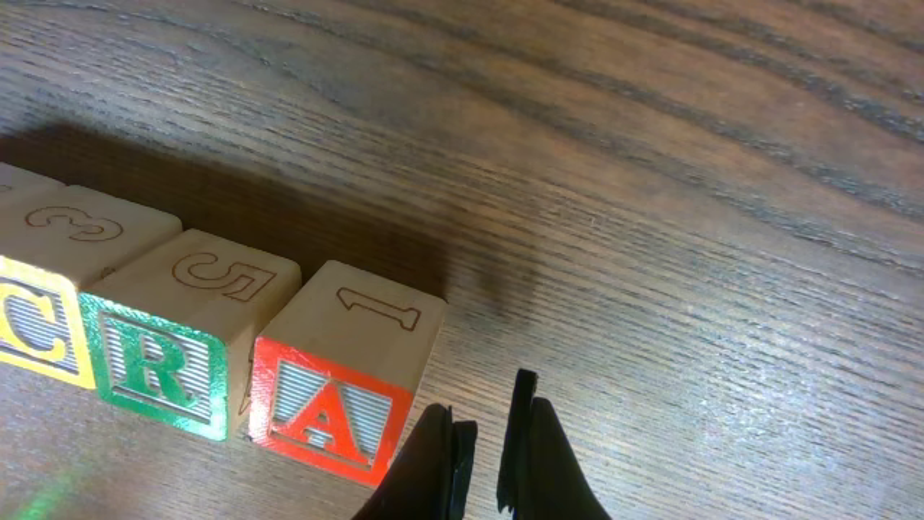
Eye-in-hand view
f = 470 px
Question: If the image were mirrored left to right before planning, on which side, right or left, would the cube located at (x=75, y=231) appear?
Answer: right

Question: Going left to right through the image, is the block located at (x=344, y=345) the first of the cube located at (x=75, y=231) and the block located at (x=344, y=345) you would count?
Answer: no

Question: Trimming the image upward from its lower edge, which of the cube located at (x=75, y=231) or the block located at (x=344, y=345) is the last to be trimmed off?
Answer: the cube

